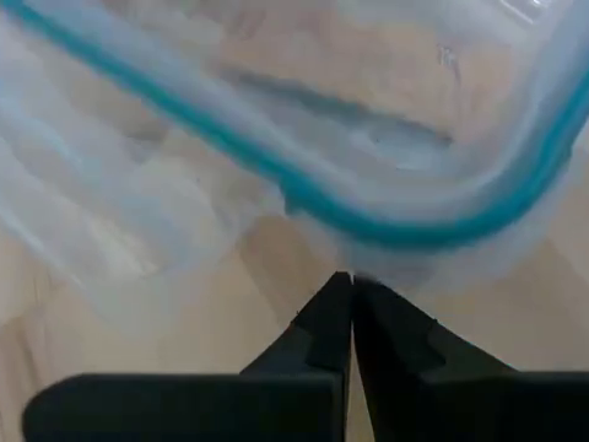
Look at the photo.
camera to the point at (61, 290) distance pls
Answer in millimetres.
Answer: ~141 millimetres
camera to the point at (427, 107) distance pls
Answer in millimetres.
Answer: ~142 millimetres
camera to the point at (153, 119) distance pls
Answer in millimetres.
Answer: ~158 millimetres
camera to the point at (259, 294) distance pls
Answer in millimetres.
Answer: ~130 millimetres
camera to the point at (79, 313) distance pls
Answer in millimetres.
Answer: ~137 millimetres
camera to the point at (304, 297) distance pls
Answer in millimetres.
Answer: ~127 millimetres
